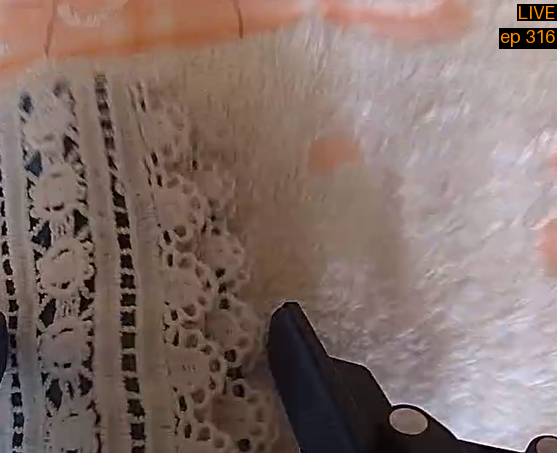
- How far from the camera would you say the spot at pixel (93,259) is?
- around 11.1 cm
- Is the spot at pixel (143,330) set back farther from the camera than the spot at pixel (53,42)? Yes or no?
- no
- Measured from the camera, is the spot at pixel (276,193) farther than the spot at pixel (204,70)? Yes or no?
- no
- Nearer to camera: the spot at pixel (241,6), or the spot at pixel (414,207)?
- the spot at pixel (414,207)
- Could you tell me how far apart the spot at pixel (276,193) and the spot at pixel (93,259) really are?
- around 5.7 cm
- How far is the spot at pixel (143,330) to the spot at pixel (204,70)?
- around 10.0 cm
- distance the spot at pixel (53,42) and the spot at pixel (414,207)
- around 14.6 cm
